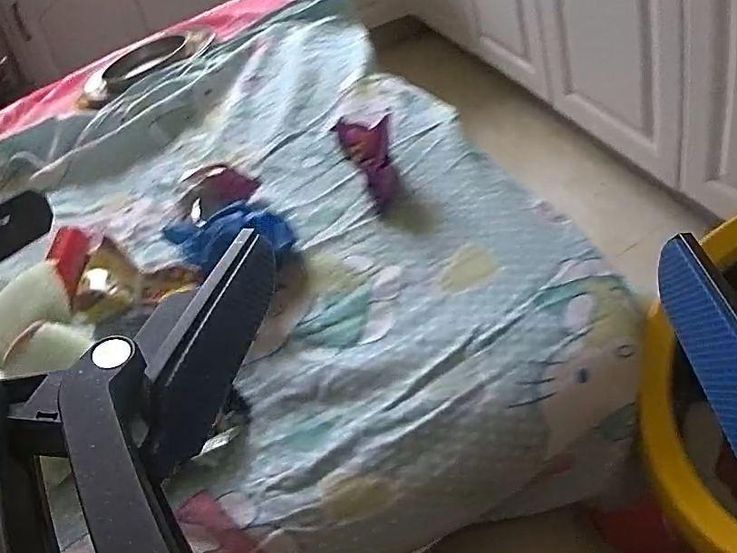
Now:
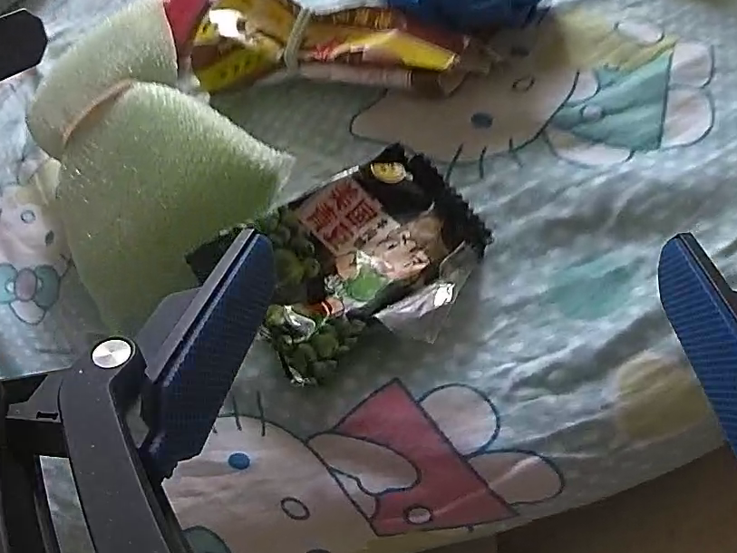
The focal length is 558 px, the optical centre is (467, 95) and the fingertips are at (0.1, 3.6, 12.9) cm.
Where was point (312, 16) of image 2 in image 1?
[146, 274]
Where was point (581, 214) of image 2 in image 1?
[303, 391]
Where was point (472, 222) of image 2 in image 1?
[241, 400]
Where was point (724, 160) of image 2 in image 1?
[396, 349]
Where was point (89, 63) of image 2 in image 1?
[12, 307]
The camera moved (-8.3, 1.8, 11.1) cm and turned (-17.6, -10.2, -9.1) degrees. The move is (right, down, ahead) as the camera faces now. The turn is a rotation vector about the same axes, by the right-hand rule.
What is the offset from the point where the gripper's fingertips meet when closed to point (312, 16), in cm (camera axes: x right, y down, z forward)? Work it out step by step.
Same point in image 1: (146, 274)
Lens distortion: too large to triangulate
Depth ≈ 21.2 cm
Right of the camera ≈ -6.1 cm
Down from the camera ≈ -3.1 cm
Offset = (right, down, depth) − fingertips = (-6.1, -3.1, 21.2) − (0.1, 3.6, 12.9) = (-6.2, -6.7, 8.3) cm
Is that point where the fingertips would close? no
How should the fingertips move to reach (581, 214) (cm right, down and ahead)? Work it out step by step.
Same point in image 1: (303, 391)
Lens distortion: too large to triangulate
Depth ≈ 16.3 cm
Right of the camera ≈ 3.5 cm
Down from the camera ≈ 3.6 cm
Offset = (right, down, depth) − fingertips = (3.5, 3.6, 16.3) − (0.1, 3.6, 12.9) = (3.4, 0.0, 3.4) cm
Is that point where the fingertips would close? no
